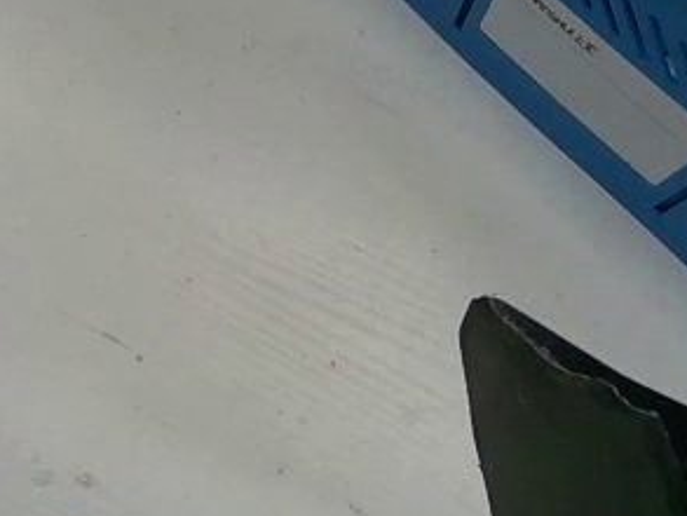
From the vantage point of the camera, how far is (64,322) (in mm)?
342

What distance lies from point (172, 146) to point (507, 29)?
5.31 inches

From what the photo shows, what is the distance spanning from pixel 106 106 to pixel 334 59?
9.4 cm

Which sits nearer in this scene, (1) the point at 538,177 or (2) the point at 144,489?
(2) the point at 144,489

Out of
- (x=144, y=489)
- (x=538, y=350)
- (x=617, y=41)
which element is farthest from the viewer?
(x=144, y=489)

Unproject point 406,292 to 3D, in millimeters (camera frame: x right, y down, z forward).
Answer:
(23, 13, 356)

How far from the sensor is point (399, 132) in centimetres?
36.9

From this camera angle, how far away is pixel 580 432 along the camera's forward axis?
0.102 meters

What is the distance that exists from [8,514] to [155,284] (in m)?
0.099

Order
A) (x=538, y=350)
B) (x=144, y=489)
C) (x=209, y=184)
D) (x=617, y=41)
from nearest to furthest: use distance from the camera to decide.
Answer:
(x=538, y=350) < (x=617, y=41) < (x=144, y=489) < (x=209, y=184)

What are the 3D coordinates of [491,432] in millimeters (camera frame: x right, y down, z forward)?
(21, 25, 139)

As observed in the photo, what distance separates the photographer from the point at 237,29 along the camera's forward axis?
37.2 centimetres

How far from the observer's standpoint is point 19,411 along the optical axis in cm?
33.4

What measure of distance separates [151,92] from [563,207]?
0.557ft

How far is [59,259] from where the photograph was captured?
1.137 ft

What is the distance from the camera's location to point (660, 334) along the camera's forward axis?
36.1 centimetres

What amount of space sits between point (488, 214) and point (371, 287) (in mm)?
55

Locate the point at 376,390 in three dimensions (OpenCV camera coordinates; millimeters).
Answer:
(11, 49, 347)

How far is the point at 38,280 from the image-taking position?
34.4 centimetres

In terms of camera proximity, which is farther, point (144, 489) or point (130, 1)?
point (130, 1)

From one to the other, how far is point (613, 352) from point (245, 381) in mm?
139

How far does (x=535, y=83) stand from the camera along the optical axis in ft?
1.142
